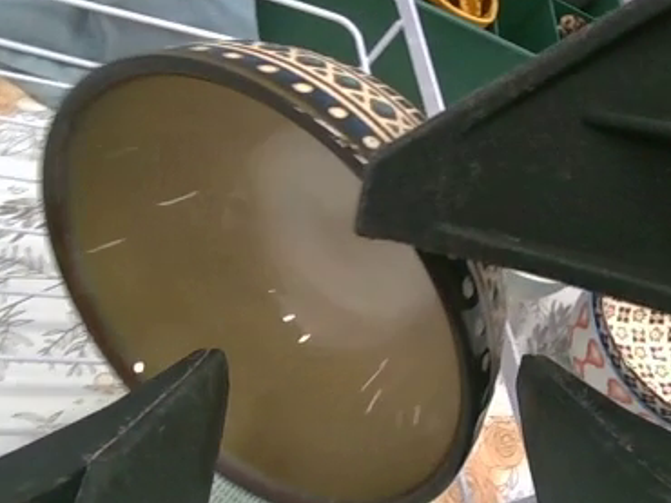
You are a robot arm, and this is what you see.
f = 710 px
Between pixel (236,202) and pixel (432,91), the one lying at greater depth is pixel (432,91).
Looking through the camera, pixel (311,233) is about 17.4 centimetres away.
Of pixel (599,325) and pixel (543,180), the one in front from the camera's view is pixel (543,180).
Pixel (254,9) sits 40.5 centimetres from the camera.
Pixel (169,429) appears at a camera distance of 11.1 centimetres.
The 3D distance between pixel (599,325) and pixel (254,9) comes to 25.8 centimetres.
